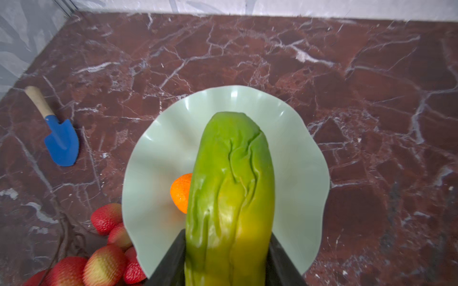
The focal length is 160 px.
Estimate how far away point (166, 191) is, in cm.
22.0
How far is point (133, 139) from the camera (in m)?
0.291
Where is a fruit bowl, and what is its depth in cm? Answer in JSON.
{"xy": [164, 153], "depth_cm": 22.7}
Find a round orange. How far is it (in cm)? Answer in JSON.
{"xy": [180, 187], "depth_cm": 19.5}
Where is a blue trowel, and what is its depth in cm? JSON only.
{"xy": [61, 141], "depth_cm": 31.0}
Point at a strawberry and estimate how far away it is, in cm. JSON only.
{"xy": [107, 217], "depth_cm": 21.4}
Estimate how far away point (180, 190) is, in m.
0.193
